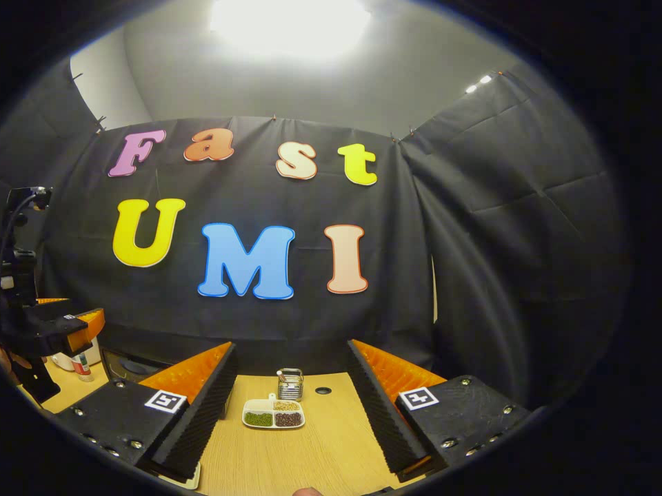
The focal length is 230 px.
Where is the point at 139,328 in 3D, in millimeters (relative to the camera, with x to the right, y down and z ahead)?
(-696, 348, 539)

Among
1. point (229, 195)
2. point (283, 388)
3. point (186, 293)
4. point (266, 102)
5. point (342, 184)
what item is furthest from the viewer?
point (266, 102)

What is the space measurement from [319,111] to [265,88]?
2.420 ft

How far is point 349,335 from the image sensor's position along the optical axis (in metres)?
0.786

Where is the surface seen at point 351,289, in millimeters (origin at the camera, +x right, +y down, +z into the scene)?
(81, 179, 832)

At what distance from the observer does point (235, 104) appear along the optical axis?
6.163 feet

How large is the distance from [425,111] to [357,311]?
111.19 inches

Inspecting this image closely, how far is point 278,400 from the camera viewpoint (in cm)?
47.0

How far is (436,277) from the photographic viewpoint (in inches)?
36.34

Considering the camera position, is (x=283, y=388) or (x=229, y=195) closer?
(x=283, y=388)

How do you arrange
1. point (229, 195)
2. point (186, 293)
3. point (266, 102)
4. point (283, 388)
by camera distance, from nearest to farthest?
point (283, 388), point (186, 293), point (229, 195), point (266, 102)

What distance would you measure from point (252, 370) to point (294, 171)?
36.43 inches

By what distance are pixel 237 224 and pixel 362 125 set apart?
2.532 m

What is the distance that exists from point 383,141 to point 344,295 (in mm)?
1042

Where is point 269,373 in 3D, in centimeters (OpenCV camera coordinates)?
(-20.0, 51.5, 65.7)

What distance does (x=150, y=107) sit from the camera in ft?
4.720

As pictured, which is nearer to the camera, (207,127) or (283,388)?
(283,388)

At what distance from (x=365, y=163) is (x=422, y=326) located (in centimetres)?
92.0

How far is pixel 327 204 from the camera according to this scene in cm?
90.8

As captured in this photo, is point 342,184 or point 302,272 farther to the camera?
point 342,184

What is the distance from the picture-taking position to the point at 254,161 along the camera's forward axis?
34.03 inches

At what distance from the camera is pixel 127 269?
1.887ft

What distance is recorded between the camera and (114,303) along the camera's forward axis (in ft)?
1.695
